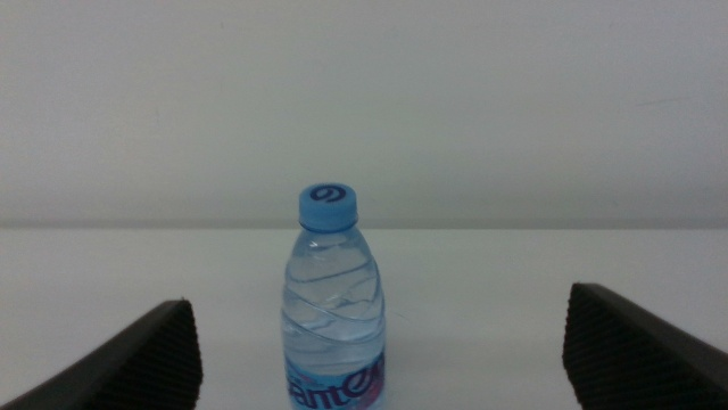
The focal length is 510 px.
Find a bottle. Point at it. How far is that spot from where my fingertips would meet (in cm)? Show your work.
Where the fingertips would meet: pixel (388, 346), depth ≈ 11.9 cm
Bottle: pixel (332, 312), depth ≈ 27.4 cm
Forward = object depth - fingertip depth = 27.4 - 11.9 = 15.5 cm
Right of the fingertips ≈ -2.0 cm
Down from the fingertips ≈ 2.4 cm
Straight-line distance = √(forward² + right² + down²) = √(15.5² + (-2.0)² + 2.4²) = 15.8 cm
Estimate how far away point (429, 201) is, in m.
0.580
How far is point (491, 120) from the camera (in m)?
0.534
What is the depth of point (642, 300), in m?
0.440
